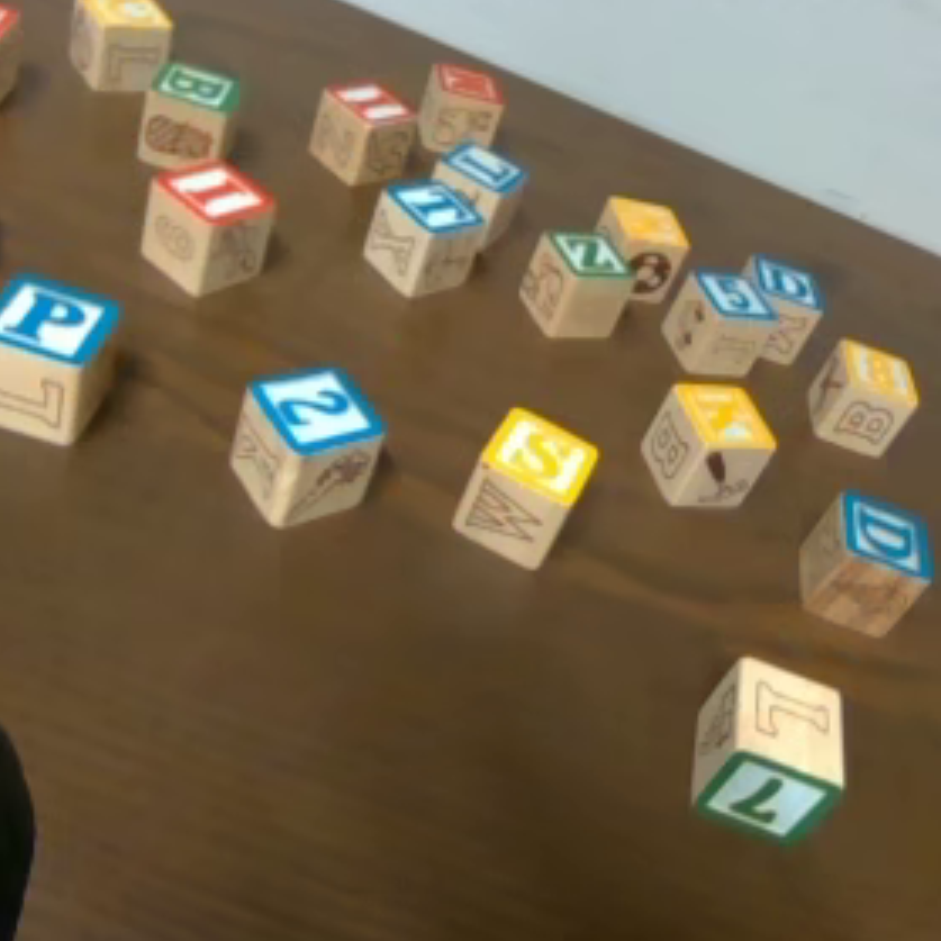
Compute the real length of the yellow-faced cube at x=537, y=463.
Answer: Approx. 1.6 inches
Please estimate how far the yellow-faced cube at x=537, y=463 lies from the pale-sided cube at x=311, y=430.
Answer: Approx. 2.6 inches
